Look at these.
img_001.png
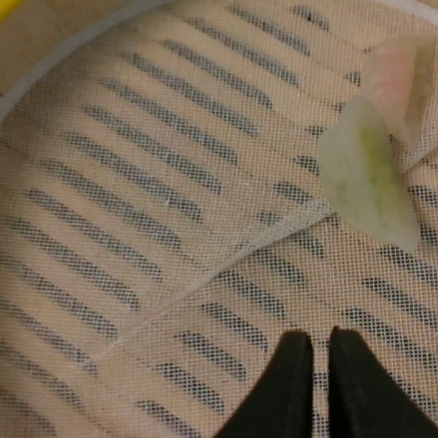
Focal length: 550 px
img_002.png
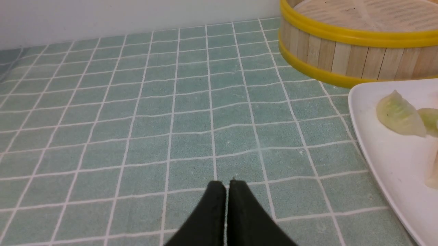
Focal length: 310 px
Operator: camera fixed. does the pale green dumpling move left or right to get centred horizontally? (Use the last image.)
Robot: Left
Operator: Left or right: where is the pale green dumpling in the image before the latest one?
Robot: Right
